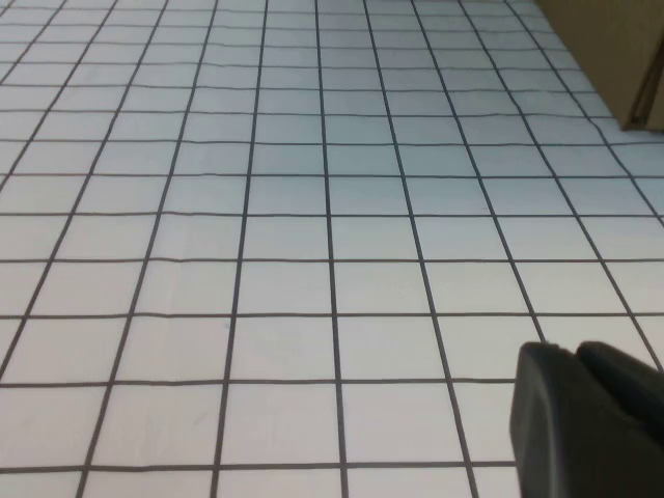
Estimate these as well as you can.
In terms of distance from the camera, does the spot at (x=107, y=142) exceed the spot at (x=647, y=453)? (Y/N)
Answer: Y.
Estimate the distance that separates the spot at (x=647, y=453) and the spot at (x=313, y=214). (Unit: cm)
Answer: 28.1 centimeters.
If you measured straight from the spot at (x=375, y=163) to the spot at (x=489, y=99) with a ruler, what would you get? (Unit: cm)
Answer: 12.6 centimeters.
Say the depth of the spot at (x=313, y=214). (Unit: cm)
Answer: 35.2 centimeters.
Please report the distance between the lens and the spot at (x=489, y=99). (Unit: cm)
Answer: 46.3 centimeters.
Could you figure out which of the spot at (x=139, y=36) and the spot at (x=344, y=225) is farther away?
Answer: The spot at (x=139, y=36).
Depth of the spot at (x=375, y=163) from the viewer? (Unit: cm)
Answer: 39.3 centimeters.
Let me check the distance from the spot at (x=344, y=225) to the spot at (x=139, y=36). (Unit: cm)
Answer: 29.0 centimeters.
